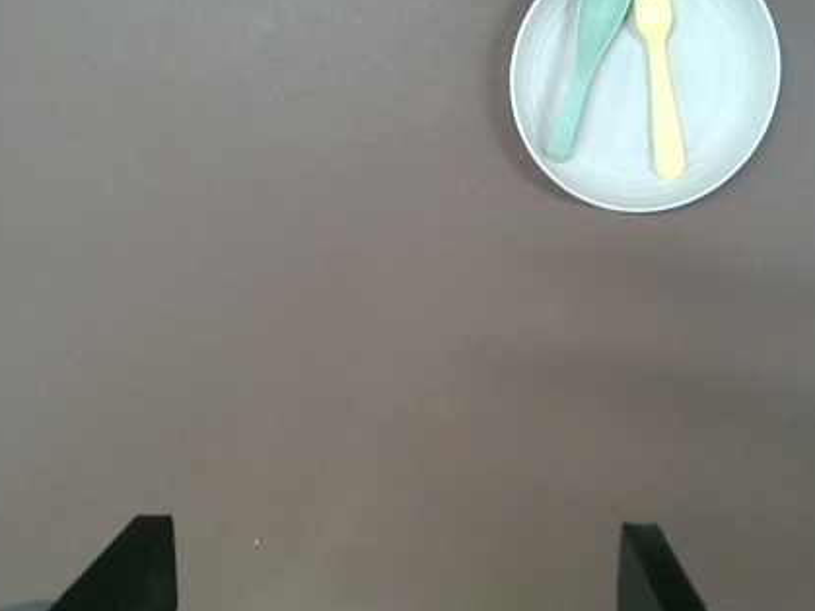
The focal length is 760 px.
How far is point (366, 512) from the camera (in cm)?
67.7
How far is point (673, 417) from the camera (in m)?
0.642
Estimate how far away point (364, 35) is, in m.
0.588
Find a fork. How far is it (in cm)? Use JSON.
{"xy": [654, 4], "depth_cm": 55.8}
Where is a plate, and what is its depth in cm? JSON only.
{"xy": [722, 39], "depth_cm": 57.2}
